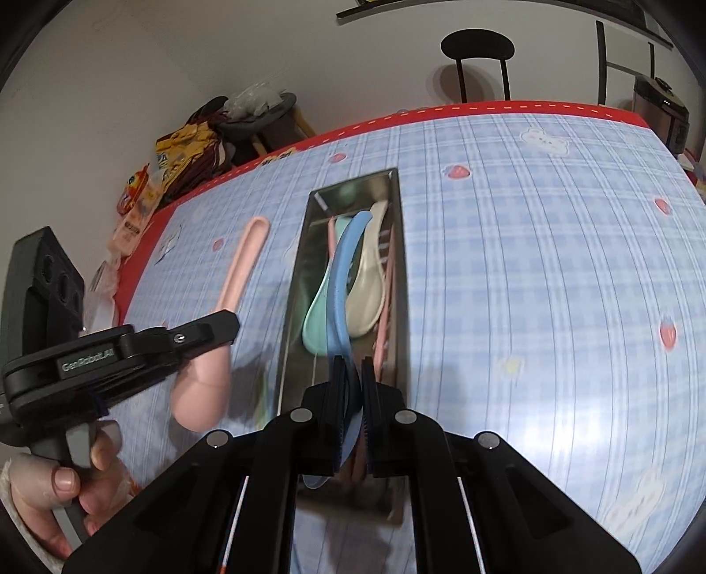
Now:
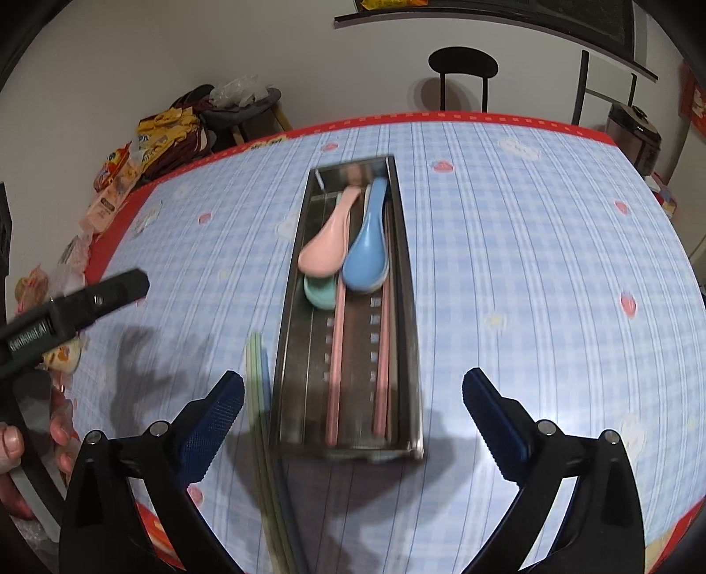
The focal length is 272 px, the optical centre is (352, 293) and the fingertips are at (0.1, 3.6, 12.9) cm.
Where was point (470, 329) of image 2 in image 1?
[481, 377]
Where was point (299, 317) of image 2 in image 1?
[297, 365]
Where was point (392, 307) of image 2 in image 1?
[392, 353]
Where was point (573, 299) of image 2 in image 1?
[605, 333]
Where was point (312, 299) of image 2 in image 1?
[307, 344]
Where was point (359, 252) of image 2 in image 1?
[355, 288]
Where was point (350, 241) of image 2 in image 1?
[348, 274]
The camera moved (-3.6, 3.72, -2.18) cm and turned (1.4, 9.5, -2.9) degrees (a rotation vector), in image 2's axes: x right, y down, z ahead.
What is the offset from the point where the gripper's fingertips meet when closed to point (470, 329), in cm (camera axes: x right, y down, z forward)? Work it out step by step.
Match in image 1: (481, 377)
Lens distortion: too large to triangulate
Depth ≈ 19.8 cm
Right of the camera ≈ 9.3 cm
Down from the camera ≈ 2.8 cm
From the fingertips = (right, down, depth) − fingertips = (9.3, 2.8, 19.8) − (0.1, 3.6, 12.9) = (9.2, -0.8, 6.9) cm
Would closing now pinch that exact spot? no
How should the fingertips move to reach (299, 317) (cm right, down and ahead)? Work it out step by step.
Match in image 1: (297, 365)
Lens distortion: small
With the camera's turn undone = (297, 365) rotated by (-1.4, -9.5, 2.9) degrees = (243, 372)
Disparity in x = 243 − 299 = -56 px
Pixels from centre = 243 − 352 = -109 px
Depth = (focal length × move right − pixels from centre × move ahead) ÷ disparity = (272 × (-3.6) − (-109) × (-2.18)) ÷ (-56) = (-979.2 − 237.62) ÷ (-56) = -1216.82 ÷ (-56) = 21.7 cm
Right of the camera = (x − centre x) × depth ÷ focal length = (299 − 352) × 21.7 ÷ 272 = -4.2 cm
Down from the camera = (y − centre y) × depth ÷ focal length = (317 − 293) × 21.7 ÷ 272 = 1.9 cm
From the fingertips = (right, down, depth) − fingertips = (-4.2, 1.9, 21.7) − (0.1, 3.6, 12.9) = (-4.3, -1.7, 8.8) cm
Would closing now pinch that exact spot? no
